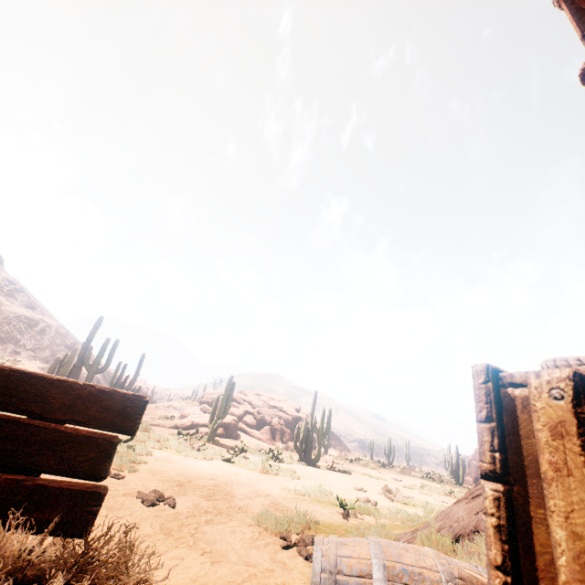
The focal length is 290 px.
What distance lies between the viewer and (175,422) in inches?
775

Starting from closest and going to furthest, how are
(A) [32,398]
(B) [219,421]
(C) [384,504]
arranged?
(A) [32,398], (C) [384,504], (B) [219,421]

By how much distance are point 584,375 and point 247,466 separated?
10658 millimetres

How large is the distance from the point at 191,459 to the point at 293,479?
3.34m

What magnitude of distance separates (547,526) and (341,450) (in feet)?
156

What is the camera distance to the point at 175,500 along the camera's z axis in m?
4.59

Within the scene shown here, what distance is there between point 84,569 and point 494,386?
1.72 metres

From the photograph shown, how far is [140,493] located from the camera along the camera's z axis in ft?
14.4

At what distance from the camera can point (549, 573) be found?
606 millimetres

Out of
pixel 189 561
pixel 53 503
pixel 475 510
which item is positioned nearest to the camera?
pixel 53 503

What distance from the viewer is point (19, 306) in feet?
150

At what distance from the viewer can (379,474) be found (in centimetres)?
1870

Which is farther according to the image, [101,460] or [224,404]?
[224,404]

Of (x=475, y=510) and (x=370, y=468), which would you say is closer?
(x=475, y=510)

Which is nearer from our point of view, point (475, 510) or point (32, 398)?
point (32, 398)

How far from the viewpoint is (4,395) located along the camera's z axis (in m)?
1.36

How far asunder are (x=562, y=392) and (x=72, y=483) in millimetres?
1854

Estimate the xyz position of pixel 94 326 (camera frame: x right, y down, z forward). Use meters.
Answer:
(-12.62, 2.19, 18.66)

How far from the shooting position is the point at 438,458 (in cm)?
6669

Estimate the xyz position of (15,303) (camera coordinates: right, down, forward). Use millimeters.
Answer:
(-43065, 1632, 45406)

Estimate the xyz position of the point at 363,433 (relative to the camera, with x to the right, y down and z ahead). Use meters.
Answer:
(17.79, 35.46, 73.44)

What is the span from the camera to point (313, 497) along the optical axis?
7109 mm

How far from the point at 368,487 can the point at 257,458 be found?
497 centimetres
